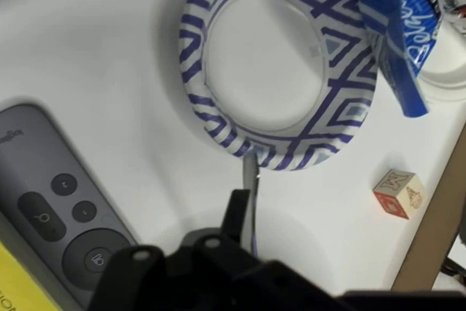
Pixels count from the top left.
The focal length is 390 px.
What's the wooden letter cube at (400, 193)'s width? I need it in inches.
Probably around 1.6 in.
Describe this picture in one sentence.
A robot gripper reaches over a white surface holding a patterned paper plate or bowl, a grey remote, a small letter block and a shiny blue wrapper.
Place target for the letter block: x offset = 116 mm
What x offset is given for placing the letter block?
The x offset given for the letter block is 116 mm.
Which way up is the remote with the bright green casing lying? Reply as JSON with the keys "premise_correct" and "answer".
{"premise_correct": false, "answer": "The remote's casing is dark grey, not bright green, and it lies with its buttons facing up."}
